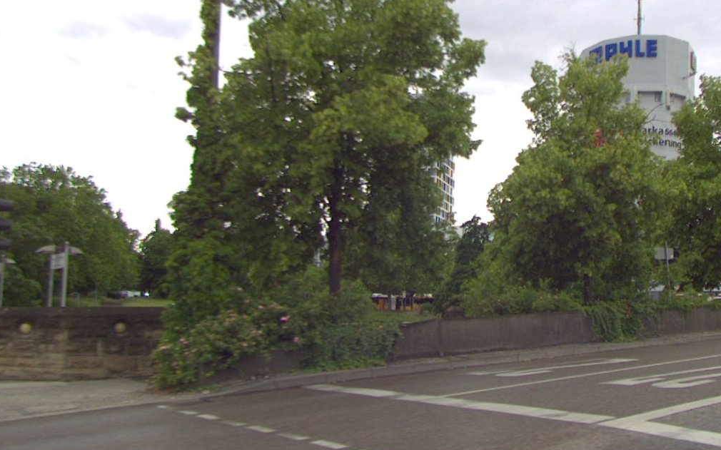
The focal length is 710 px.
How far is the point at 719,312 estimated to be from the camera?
72.1 feet

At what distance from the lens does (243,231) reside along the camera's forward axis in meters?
14.6

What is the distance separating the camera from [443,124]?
542 inches

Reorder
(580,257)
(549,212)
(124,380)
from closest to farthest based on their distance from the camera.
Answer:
(124,380) < (549,212) < (580,257)

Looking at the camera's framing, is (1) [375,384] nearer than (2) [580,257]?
Yes

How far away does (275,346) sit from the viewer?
12.9 metres

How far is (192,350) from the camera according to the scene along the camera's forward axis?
12225 millimetres

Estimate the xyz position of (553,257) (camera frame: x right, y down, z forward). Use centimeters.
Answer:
(567, 93, 2038)

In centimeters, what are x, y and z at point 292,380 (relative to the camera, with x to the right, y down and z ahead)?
(-115, 255, 1208)

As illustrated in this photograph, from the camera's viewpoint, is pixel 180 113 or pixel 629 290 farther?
pixel 629 290

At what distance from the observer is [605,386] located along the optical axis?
972cm

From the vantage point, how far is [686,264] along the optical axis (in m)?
22.3

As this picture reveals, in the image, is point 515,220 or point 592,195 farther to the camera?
point 515,220

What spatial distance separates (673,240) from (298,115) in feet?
62.2

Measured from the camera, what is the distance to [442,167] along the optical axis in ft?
56.6

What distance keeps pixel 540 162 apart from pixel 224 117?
892cm

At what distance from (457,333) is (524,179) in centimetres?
485

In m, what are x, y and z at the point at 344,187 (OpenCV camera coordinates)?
(-0.31, -0.73, 14.72)

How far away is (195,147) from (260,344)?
3967mm

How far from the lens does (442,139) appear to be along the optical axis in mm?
14167

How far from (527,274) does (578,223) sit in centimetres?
269

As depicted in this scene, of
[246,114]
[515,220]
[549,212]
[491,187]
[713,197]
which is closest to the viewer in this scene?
[246,114]

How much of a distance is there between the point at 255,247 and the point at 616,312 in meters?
9.93
